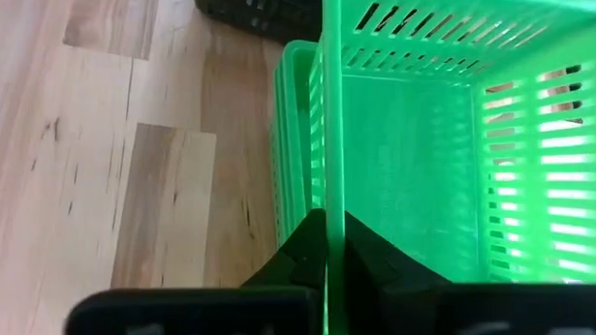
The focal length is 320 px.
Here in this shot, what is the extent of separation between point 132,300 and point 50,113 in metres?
0.162

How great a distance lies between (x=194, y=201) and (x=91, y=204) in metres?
0.048

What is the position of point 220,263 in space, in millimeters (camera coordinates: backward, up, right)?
(-166, -51, -41)

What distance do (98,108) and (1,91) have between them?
0.131 ft

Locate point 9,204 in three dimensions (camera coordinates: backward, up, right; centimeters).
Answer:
(-14.1, -1.7, -13.0)

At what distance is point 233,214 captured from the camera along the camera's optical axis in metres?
0.174

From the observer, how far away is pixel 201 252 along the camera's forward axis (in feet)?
0.538

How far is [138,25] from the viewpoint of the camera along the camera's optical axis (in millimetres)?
176

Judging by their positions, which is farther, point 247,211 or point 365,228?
point 247,211

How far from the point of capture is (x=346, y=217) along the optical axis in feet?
0.313

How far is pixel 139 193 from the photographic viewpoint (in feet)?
0.523

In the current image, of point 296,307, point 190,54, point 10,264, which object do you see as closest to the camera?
point 296,307

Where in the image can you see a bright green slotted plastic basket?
[410, 138]

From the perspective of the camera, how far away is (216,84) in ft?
0.608

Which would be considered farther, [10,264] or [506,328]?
[10,264]

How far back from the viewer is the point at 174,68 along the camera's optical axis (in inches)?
7.04

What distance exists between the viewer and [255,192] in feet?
0.592

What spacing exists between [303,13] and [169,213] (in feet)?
0.459
